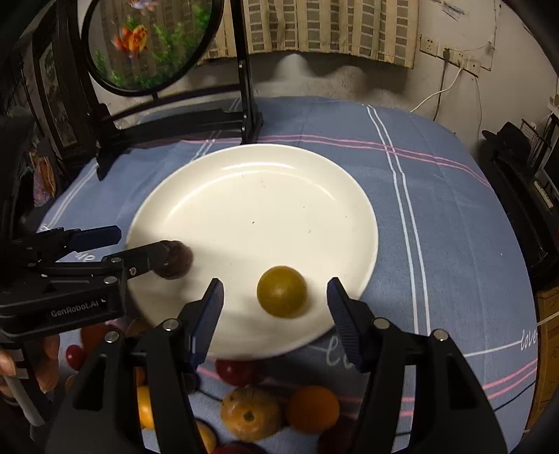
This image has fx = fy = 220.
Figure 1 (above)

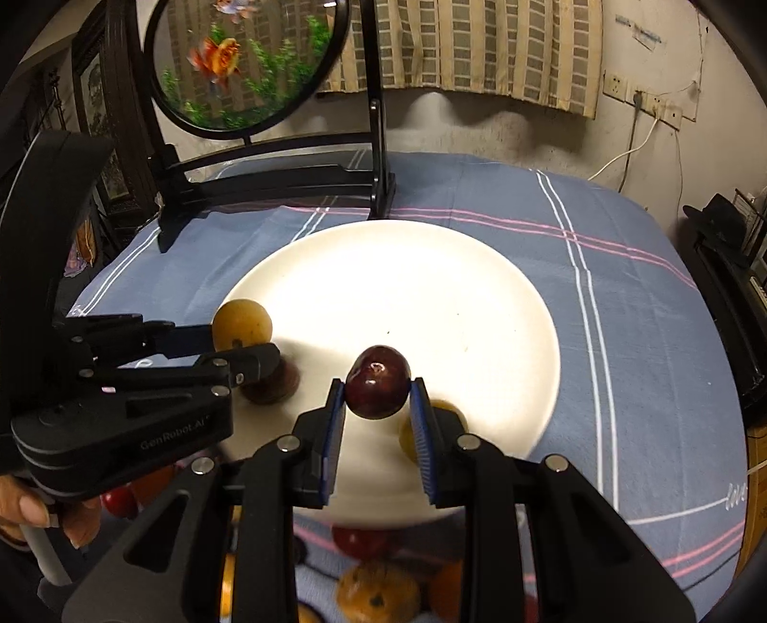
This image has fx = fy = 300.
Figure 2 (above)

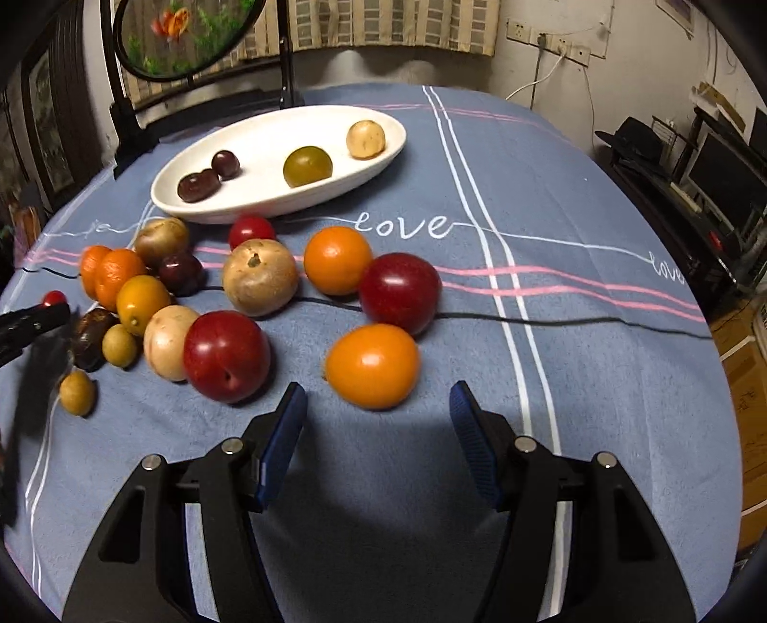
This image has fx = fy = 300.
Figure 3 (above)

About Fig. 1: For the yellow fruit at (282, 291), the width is 4 centimeters.
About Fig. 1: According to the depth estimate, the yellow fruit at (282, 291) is 15 centimeters from the camera.
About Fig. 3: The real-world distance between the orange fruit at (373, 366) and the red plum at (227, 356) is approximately 6 centimeters.
